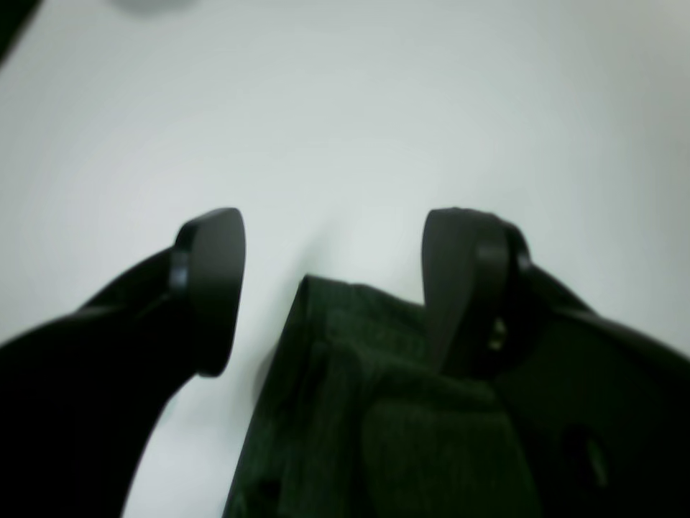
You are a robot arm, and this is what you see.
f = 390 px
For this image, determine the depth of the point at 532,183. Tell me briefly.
The point at 532,183 sits 9.3 inches from the camera.
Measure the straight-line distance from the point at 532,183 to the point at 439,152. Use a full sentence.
The real-world distance between the point at 532,183 and the point at 439,152 is approximately 2.4 inches.
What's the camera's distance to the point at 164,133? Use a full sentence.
The photo places the point at 164,133 at a depth of 8.3 inches.
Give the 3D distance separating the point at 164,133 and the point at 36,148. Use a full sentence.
The real-world distance between the point at 164,133 and the point at 36,148 is approximately 2.5 inches.
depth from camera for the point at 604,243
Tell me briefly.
The depth at the point at 604,243 is 9.0 inches.
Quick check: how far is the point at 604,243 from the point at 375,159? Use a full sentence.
The point at 375,159 lies at a distance from the point at 604,243 of about 5.7 inches.
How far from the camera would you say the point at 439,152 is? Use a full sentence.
The estimated depth of the point at 439,152 from the camera is 9.1 inches.
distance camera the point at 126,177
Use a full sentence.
The range from the camera to the point at 126,177 is 7.9 inches.
